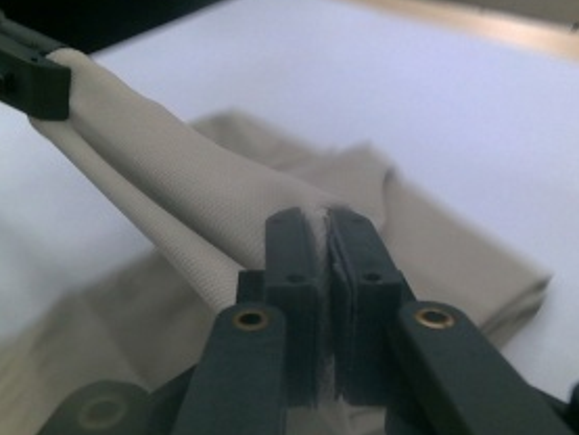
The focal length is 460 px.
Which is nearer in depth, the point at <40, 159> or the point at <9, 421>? The point at <9, 421>
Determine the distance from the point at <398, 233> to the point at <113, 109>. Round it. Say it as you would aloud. Sixteen centimetres
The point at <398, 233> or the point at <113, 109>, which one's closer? The point at <113, 109>
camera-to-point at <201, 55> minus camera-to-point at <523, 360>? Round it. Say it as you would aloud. Twenty-seven centimetres
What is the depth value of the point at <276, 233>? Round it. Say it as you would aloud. Nine centimetres
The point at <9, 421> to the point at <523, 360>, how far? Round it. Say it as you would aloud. Twenty-three centimetres
